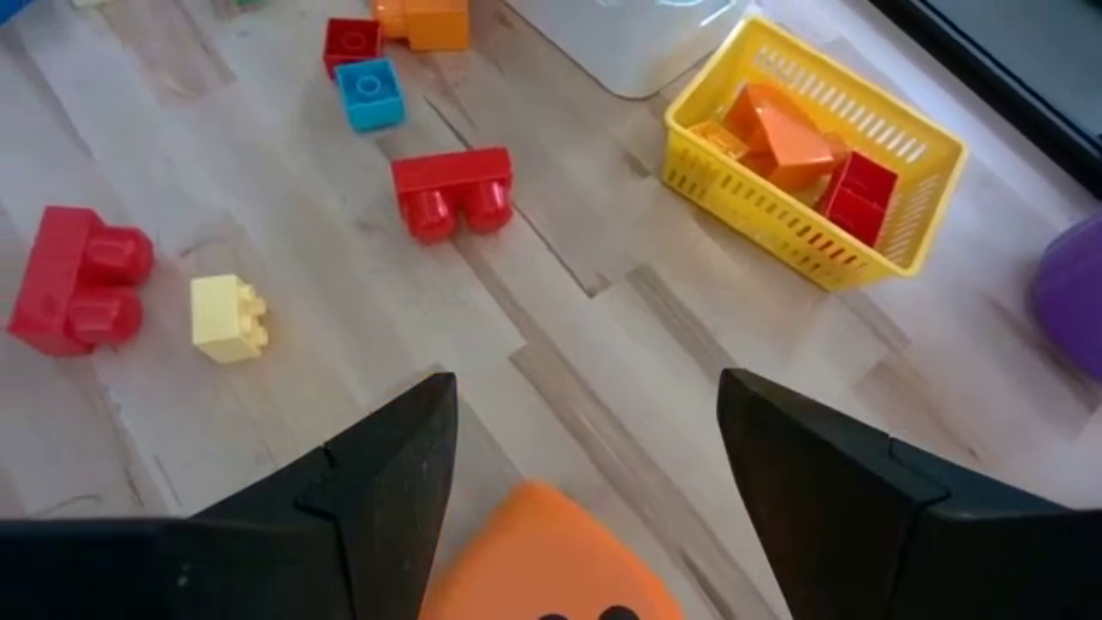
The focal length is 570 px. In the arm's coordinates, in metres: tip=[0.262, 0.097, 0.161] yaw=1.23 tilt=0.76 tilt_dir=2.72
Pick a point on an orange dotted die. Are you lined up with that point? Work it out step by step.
Orange dotted die: at (544, 569)
Spot straight below the gripper: (541, 485)
Error right in the image ≈ -0.004 m
Error up in the image ≈ -0.033 m
Image right, in the arm's axes = (cos(yaw), sin(yaw)) = (cos(1.23), sin(1.23)) = (0.334, 0.942)
Image up, in the arm's axes = (-sin(yaw), cos(yaw)) = (-0.942, 0.334)
Move = error right * image right + error up * image up = -0.004 * (0.334, 0.942) + (-0.033) * (-0.942, 0.334) = (0.030, -0.015) m
Target = tip + move = (0.262, 0.097) + (0.030, -0.015) = (0.292, 0.082) m
Distance to move = sqrt(0.030^2 + (-0.015)^2) = 0.034 m
Lined up (within 0.02 m)? 0.034 >= 0.02, so no
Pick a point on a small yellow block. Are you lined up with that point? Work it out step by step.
Small yellow block: at (228, 303)
Spot straight below the gripper: (541, 485)
Error right in the image ≈ -0.146 m
Error up in the image ≈ 0.073 m
Image right, in the arm's axes = (cos(yaw), sin(yaw)) = (cos(1.23), sin(1.23)) = (0.334, 0.942)
Image up, in the arm's axes = (-sin(yaw), cos(yaw)) = (-0.942, 0.334)
Move = error right * image right + error up * image up = -0.146 * (0.334, 0.942) + 0.073 * (-0.942, 0.334) = (-0.118, -0.113) m
Target = tip + move = (0.262, 0.097) + (-0.118, -0.113) = (0.144, -0.016) m
Distance to move = sqrt((-0.118)^2 + (-0.113)^2) = 0.163 m
Lined up (within 0.02 m)? 0.163 >= 0.02, so no
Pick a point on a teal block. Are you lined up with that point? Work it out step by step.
Teal block: at (369, 86)
Spot straight below the gripper: (541, 485)
Error right in the image ≈ -0.105 m
Error up in the image ≈ 0.218 m
Image right, in the arm's axes = (cos(yaw), sin(yaw)) = (cos(1.23), sin(1.23)) = (0.334, 0.942)
Image up, in the arm's axes = (-sin(yaw), cos(yaw)) = (-0.942, 0.334)
Move = error right * image right + error up * image up = -0.105 * (0.334, 0.942) + 0.218 * (-0.942, 0.334) = (-0.240, -0.026) m
Target = tip + move = (0.262, 0.097) + (-0.240, -0.026) = (0.022, 0.071) m
Distance to move = sqrt((-0.240)^2 + (-0.026)^2) = 0.241 m
Lined up (within 0.02 m)? 0.241 >= 0.02, so no
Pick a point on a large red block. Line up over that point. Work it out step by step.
Large red block: at (78, 303)
Spot straight below the gripper: (541, 485)
Error right in the image ≈ -0.211 m
Error up in the image ≈ 0.071 m
Image right, in the arm's axes = (cos(yaw), sin(yaw)) = (cos(1.23), sin(1.23)) = (0.334, 0.942)
Image up, in the arm's axes = (-sin(yaw), cos(yaw)) = (-0.942, 0.334)
Move = error right * image right + error up * image up = -0.211 * (0.334, 0.942) + 0.071 * (-0.942, 0.334) = (-0.137, -0.175) m
Target = tip + move = (0.262, 0.097) + (-0.137, -0.175) = (0.125, -0.078) m
Distance to move = sqrt((-0.137)^2 + (-0.175)^2) = 0.222 m
Lined up before moving (within 0.02 m)? 0.222 >= 0.02, so no
